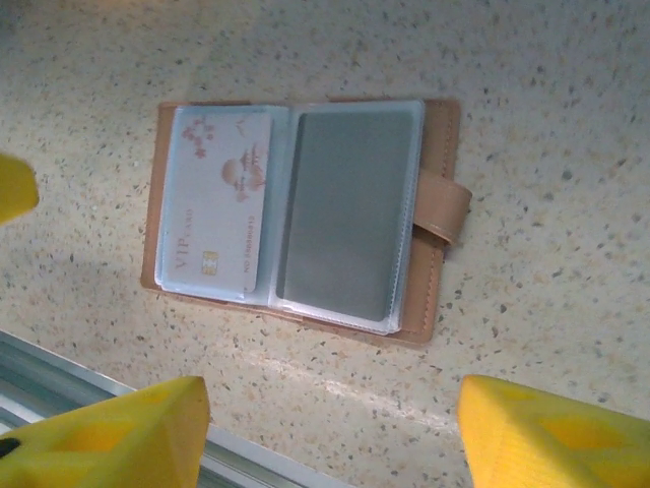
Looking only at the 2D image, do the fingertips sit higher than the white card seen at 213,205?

No.

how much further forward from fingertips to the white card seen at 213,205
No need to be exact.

12 centimeters.

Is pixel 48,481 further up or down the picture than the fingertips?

Down.

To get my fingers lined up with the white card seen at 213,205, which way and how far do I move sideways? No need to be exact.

Left by 6 centimeters.

